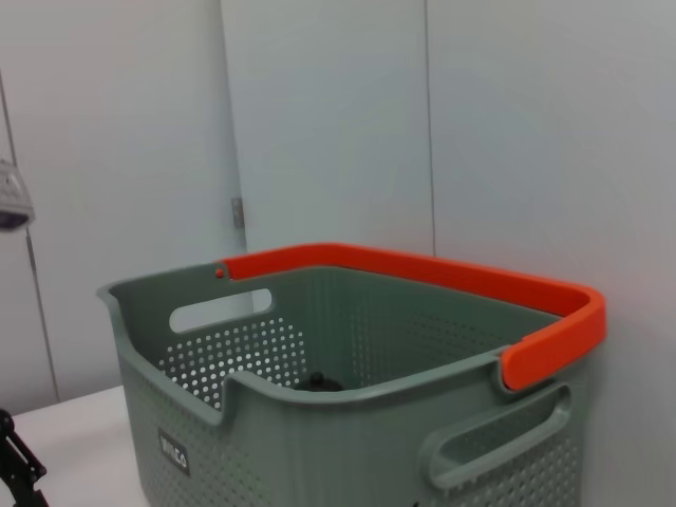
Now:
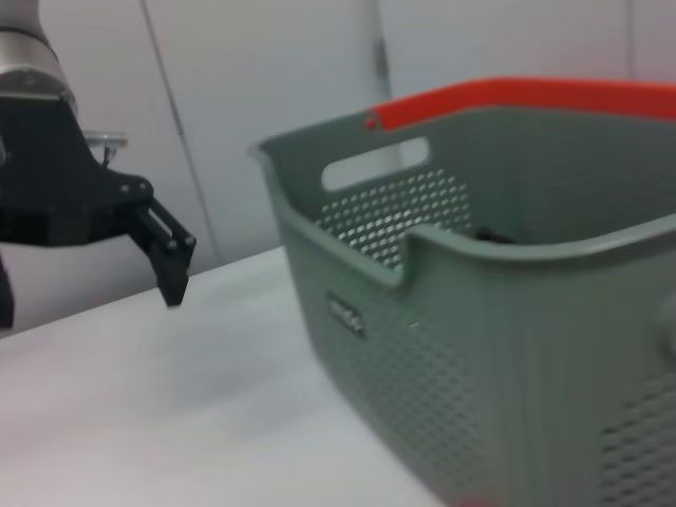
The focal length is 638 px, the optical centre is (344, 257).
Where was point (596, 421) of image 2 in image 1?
out of view
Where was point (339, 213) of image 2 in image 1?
[183, 354]
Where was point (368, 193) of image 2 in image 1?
[213, 336]
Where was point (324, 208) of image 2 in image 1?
[169, 349]
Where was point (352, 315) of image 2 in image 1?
[180, 452]
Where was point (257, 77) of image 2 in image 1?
[118, 221]
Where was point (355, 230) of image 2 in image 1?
[197, 371]
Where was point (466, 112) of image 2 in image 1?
[305, 270]
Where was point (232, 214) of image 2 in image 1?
[77, 350]
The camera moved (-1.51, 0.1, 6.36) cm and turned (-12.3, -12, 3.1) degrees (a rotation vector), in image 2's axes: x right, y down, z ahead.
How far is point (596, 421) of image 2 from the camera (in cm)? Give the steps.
In image 1: out of view, so can't triangulate
Depth by eye: about 27.5 cm
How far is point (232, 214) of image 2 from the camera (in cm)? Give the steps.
In image 1: (77, 350)
Lens distortion: small
Without the rotation = (77, 350) rotated by (12.3, 12, -3.1) degrees = (227, 220)
Parallax in y = 220 - 214 = 6 px, too small to triangulate
Depth by eye: about 80.3 cm
